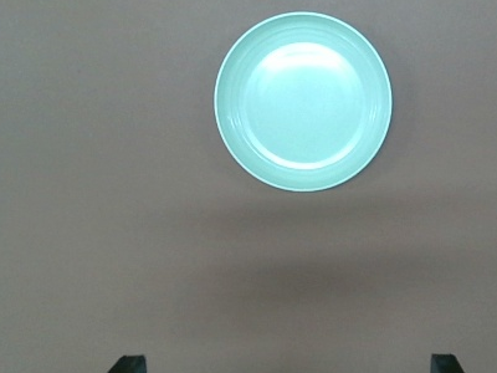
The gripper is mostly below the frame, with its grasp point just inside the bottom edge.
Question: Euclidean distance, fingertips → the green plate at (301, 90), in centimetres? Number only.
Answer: 42.2

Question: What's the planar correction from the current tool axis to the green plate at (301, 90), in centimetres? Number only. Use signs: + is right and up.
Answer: [-1.3, 13.4]

